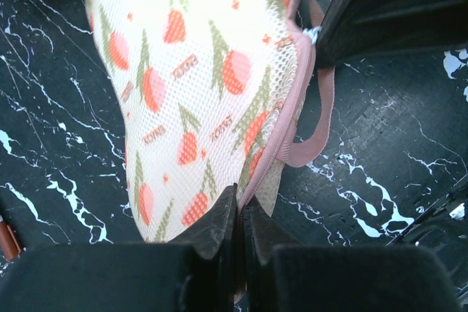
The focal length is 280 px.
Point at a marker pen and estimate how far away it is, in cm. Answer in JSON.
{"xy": [2, 230], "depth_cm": 28.9}
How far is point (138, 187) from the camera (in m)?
0.215
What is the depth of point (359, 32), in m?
0.143
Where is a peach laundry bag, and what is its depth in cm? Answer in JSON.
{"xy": [207, 60], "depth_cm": 17.8}
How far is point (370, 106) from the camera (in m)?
0.243
